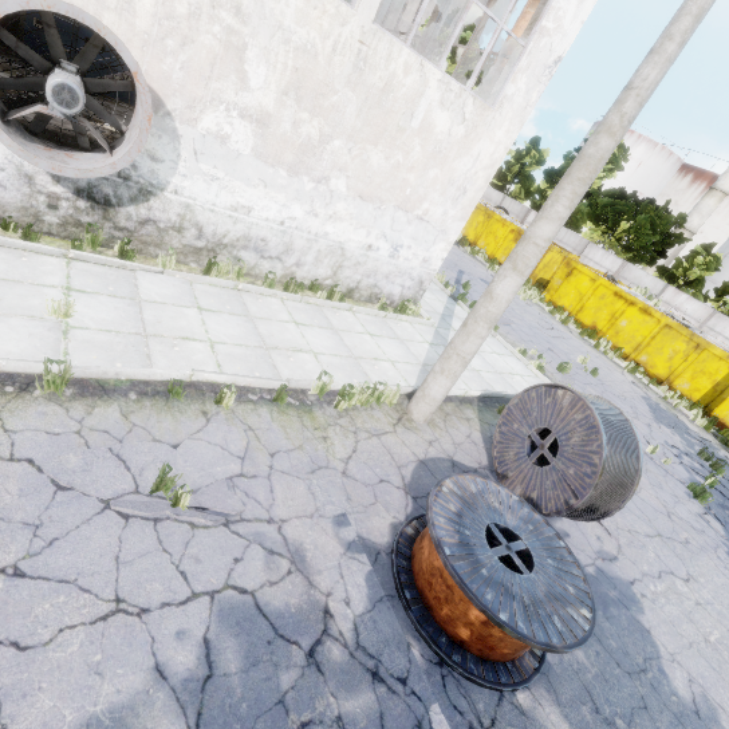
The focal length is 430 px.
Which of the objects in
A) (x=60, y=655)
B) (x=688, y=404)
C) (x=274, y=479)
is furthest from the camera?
(x=688, y=404)

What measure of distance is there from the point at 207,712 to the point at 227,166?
26.2 feet

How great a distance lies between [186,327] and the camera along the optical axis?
23.0 feet

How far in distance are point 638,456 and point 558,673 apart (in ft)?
10.4

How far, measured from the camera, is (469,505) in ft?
17.2

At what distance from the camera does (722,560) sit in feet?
29.8

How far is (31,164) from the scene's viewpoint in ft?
19.8

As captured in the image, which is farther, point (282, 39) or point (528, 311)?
point (528, 311)

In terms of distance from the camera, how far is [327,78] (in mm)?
7724

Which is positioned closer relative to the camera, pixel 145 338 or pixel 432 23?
pixel 145 338

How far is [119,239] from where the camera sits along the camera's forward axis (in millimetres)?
7853

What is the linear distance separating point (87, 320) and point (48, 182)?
2.76 metres

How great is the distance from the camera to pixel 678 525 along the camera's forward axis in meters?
9.43

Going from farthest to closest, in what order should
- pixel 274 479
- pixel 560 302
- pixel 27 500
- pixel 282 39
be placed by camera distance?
pixel 560 302 → pixel 282 39 → pixel 274 479 → pixel 27 500

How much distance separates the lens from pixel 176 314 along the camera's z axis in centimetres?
719

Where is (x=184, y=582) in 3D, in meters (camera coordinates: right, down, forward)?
(-1.65, 1.98, 3.91)

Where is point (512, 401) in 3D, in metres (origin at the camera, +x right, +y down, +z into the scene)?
(2.62, 0.64, 7.74)

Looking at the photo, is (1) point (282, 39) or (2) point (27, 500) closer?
(2) point (27, 500)

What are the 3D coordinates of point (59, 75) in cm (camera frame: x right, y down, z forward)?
(-424, -401, 568)

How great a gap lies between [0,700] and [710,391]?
2308cm

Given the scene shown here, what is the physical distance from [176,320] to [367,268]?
543 cm

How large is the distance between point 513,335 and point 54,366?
14191 millimetres

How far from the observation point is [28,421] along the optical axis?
14.5 ft
